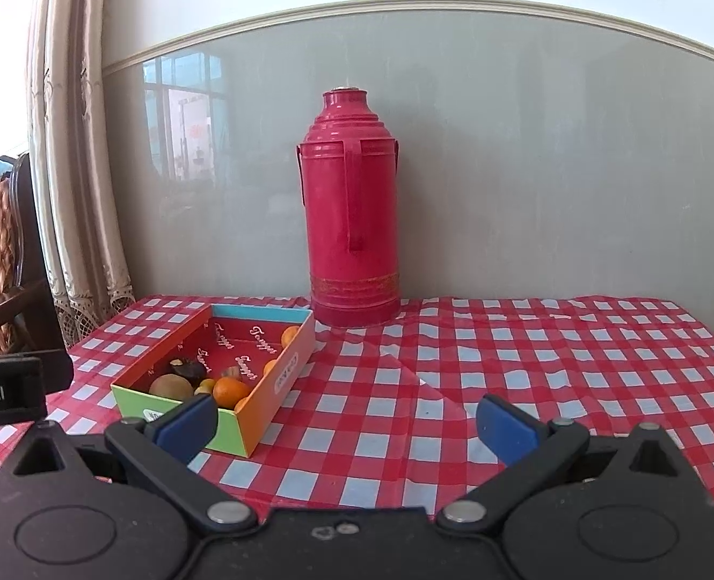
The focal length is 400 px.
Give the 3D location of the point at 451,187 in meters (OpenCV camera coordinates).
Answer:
(0.165, -0.180, 0.669)

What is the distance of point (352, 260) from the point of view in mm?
582

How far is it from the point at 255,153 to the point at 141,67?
0.358 meters

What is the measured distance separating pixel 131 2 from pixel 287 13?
413 millimetres

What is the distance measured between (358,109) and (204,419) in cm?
52.9

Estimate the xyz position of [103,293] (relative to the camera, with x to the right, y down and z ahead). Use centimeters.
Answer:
(-56.5, 0.4, 76.4)

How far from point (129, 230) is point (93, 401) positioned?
1.666 feet

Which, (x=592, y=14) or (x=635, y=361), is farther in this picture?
(x=592, y=14)

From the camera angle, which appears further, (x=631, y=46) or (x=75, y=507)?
(x=631, y=46)

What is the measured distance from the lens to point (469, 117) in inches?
24.59

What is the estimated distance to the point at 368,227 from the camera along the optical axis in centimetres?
56.7

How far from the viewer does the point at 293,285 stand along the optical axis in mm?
777

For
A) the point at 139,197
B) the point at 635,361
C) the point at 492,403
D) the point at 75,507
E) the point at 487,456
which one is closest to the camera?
the point at 75,507

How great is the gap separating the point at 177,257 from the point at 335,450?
0.616 m

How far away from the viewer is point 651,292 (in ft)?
2.142

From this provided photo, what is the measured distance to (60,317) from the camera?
2.335 feet

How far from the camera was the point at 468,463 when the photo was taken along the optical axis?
33.2 cm

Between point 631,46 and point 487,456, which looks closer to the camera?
point 487,456

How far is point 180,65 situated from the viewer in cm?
66.6

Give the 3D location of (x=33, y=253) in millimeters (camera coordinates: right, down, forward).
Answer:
(-772, -95, 721)

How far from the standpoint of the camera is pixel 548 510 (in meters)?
0.052

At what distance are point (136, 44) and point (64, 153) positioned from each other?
0.290 meters

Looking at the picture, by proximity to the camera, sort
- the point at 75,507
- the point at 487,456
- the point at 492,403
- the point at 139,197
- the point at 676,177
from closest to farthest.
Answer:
the point at 75,507 < the point at 492,403 < the point at 487,456 < the point at 676,177 < the point at 139,197
